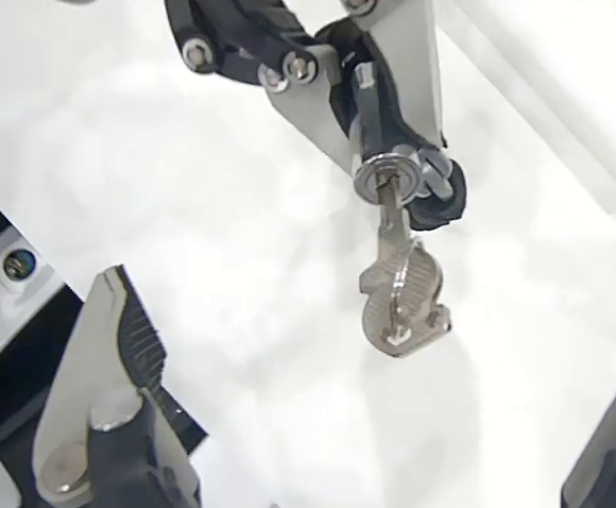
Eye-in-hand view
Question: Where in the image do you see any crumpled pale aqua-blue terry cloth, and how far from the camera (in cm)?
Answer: crumpled pale aqua-blue terry cloth not found

Question: How far into the scene is pixel column 390, row 18, counting from the camera in cm? Just the number.
Answer: 14.1

Question: Do you see a cylinder anywhere? True or false?
Answer: true

